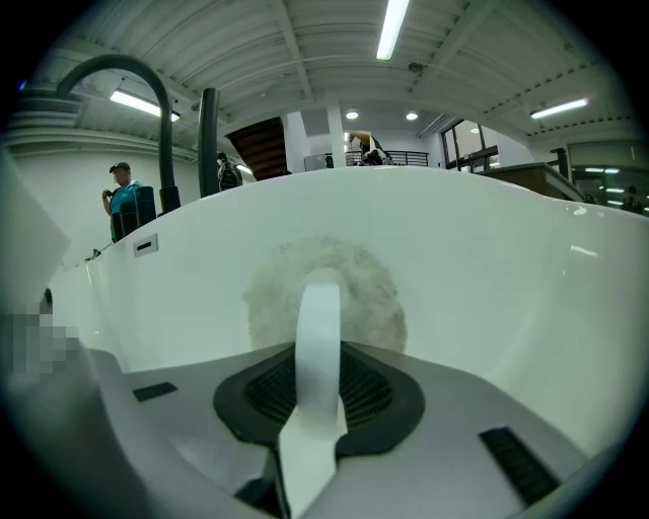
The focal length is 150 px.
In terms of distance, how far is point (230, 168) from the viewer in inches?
59.62

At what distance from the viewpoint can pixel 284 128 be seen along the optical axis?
7.654 ft

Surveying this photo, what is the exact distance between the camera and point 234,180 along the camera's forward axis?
5.137 ft

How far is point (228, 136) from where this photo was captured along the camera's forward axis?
7.924ft

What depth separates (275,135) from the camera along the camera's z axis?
8.789 feet

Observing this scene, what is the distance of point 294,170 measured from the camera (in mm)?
2730

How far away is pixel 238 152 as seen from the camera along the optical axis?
9.569 feet

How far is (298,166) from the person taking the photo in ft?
9.738
